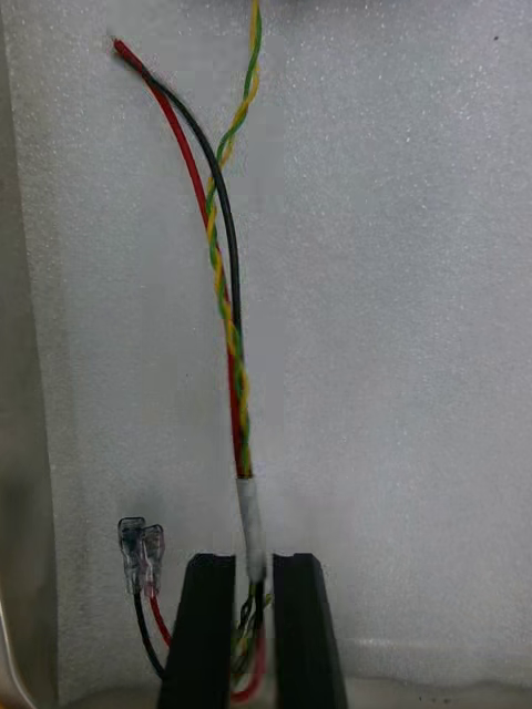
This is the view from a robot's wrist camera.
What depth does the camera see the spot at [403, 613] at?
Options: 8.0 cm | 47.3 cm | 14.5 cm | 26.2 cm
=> 14.5 cm
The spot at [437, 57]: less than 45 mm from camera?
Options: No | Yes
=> No
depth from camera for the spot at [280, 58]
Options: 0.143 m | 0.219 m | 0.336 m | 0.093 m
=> 0.093 m
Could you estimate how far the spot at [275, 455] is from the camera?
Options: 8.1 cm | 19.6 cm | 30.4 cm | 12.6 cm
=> 12.6 cm
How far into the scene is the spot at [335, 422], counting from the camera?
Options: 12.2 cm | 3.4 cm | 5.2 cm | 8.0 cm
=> 12.2 cm
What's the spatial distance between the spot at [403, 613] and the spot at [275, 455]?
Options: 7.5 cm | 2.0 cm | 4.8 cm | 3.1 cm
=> 7.5 cm
